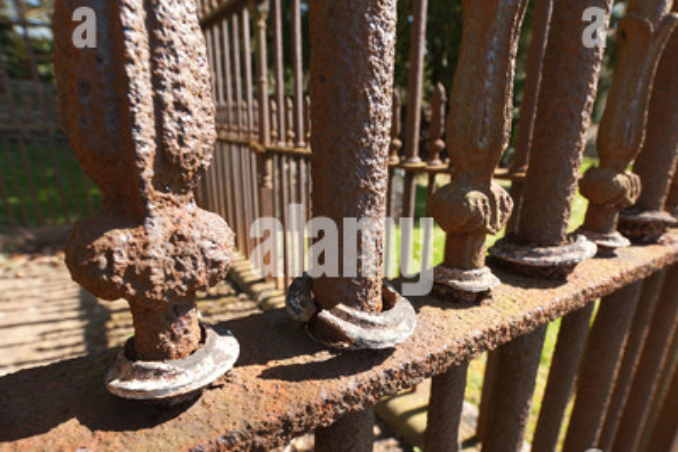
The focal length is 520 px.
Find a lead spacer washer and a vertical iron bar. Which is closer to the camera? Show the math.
Lead spacer washer: at (174, 371), depth ~ 15.9 cm
Vertical iron bar: at (646, 381), depth ~ 41.5 cm
Compare the depths: 15.9 < 41.5
Answer: lead spacer washer
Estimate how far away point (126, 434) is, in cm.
16.0
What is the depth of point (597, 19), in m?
0.216
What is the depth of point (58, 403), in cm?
16.8
